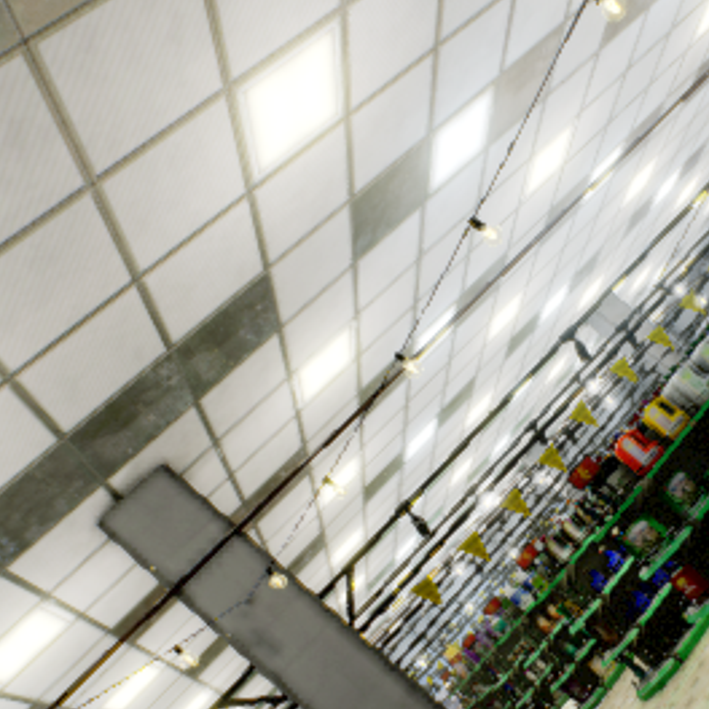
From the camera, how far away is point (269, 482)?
31.7ft

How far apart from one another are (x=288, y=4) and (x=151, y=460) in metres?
3.71

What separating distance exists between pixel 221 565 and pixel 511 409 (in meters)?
13.0

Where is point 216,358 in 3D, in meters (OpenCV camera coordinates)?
(-0.97, 0.07, 6.89)

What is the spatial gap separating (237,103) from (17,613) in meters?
4.39

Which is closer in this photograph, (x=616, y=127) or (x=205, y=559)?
(x=205, y=559)

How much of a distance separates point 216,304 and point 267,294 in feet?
1.84

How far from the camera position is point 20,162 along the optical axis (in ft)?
14.2

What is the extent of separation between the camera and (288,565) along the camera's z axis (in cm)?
1268

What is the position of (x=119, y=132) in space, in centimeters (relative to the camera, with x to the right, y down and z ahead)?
(-106, -103, 465)

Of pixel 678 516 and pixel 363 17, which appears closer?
pixel 363 17

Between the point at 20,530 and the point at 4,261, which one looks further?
the point at 20,530

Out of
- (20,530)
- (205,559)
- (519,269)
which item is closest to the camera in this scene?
(20,530)

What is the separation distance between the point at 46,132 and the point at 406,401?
7.95 metres

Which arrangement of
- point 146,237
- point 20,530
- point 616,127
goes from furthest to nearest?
1. point 616,127
2. point 20,530
3. point 146,237

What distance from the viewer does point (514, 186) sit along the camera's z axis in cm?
949

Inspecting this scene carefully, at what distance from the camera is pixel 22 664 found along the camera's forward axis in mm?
7852

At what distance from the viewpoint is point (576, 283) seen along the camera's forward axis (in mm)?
15466

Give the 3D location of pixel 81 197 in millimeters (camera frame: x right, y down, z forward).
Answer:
(-1270, -733, 4745)

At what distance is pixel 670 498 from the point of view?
7606 mm

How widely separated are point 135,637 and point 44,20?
725 centimetres

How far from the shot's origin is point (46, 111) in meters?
4.25

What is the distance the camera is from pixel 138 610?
9152mm
